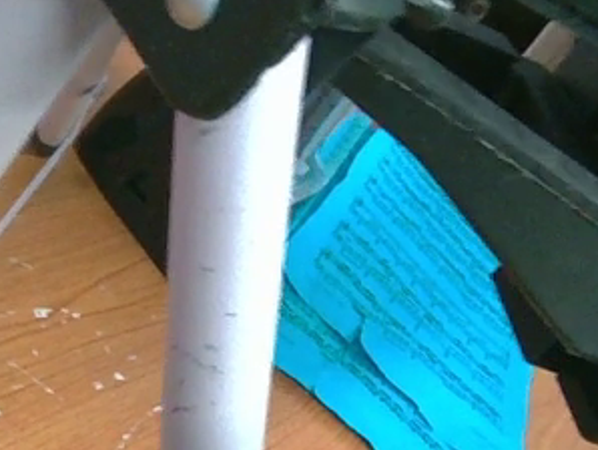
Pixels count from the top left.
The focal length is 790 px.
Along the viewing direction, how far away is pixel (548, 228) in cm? 11.3 centimetres
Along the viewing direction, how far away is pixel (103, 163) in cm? 39.9 centimetres
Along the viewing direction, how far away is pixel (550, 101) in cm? 14.2 centimetres
